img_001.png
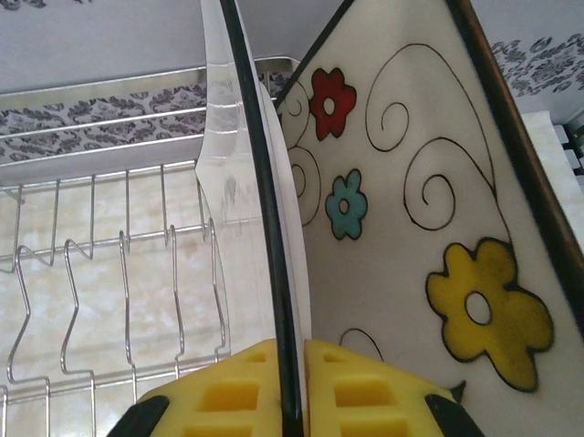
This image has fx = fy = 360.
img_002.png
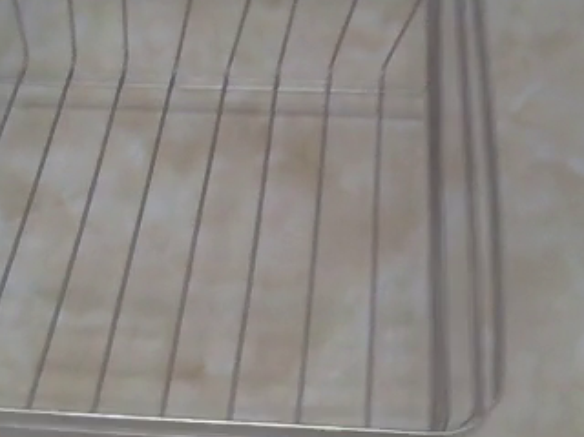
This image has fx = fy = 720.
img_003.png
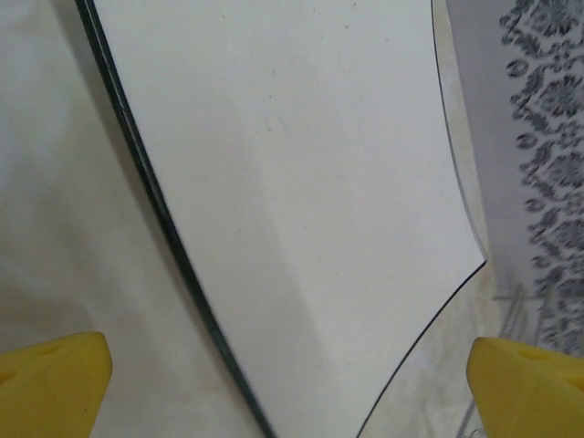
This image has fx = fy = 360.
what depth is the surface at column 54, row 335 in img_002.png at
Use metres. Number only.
0.371

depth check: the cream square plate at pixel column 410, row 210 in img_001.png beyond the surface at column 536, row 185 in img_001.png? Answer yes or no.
yes

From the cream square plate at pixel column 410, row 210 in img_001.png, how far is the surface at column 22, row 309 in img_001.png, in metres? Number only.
0.323

